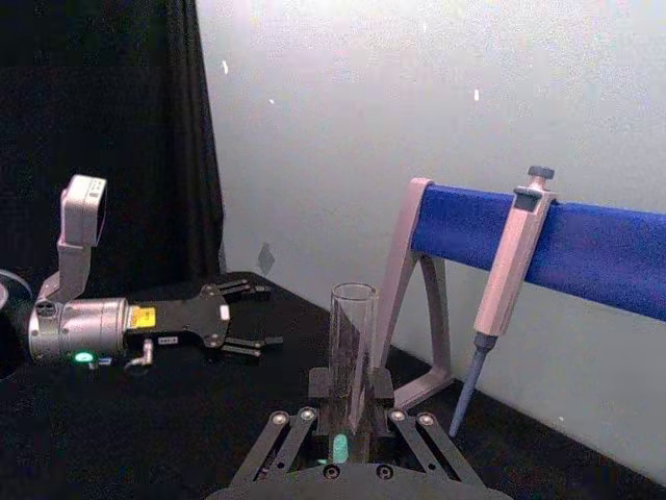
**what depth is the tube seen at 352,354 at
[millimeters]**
139 millimeters

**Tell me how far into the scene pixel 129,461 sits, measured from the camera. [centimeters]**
40 centimeters

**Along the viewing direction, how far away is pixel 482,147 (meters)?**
0.48 meters

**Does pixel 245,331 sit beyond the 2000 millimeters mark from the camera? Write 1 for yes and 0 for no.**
0

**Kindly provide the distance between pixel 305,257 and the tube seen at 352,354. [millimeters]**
658 millimeters

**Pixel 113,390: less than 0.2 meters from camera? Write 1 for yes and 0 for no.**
0

